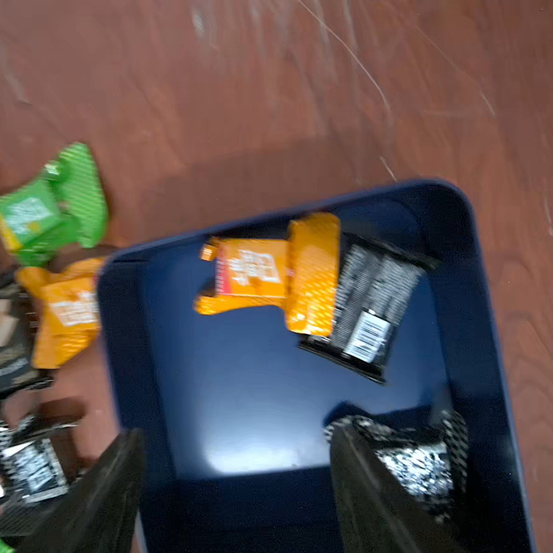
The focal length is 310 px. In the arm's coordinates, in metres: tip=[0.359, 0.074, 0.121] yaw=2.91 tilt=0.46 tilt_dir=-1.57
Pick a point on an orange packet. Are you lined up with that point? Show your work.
Orange packet: at (256, 277)
Spot straight below the gripper: (262, 351)
Gap right in the picture ≈ -0.003 m
Gap up in the picture ≈ 0.047 m
Picture right, in the arm's axes = (cos(yaw), sin(yaw)) = (cos(2.91), sin(2.91)) = (-0.973, 0.230)
Picture up, in the arm's axes = (-sin(yaw), cos(yaw)) = (-0.230, -0.973)
Move = gap right × picture right + gap up × picture up = -0.003 × (-0.973, 0.230) + 0.047 × (-0.230, -0.973) = (-0.008, -0.046) m
Goal = tip + move = (0.359, 0.074) + (-0.008, -0.046) = (0.351, 0.028) m
Length of the move = √((-0.008)² + (-0.046)²) = 0.047 m
Lined up (within 0.02 m)? 0.047 ≥ 0.02, so no
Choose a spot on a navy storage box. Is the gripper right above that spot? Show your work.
Navy storage box: at (123, 335)
Spot straight below the gripper: (262, 351)
Gap right in the picture ≈ -0.083 m
Gap up in the picture ≈ 0.013 m
Picture right, in the arm's axes = (cos(yaw), sin(yaw)) = (cos(2.91), sin(2.91)) = (-0.973, 0.230)
Picture up, in the arm's axes = (-sin(yaw), cos(yaw)) = (-0.230, -0.973)
Move = gap right × picture right + gap up × picture up = -0.083 × (-0.973, 0.230) + 0.013 × (-0.230, -0.973) = (0.078, -0.032) m
Goal = tip + move = (0.359, 0.074) + (0.078, -0.032) = (0.437, 0.042) m
Length of the move = √(0.078² + (-0.032)²) = 0.084 m
Lined up (within 0.02 m)? 0.084 ≥ 0.02, so no
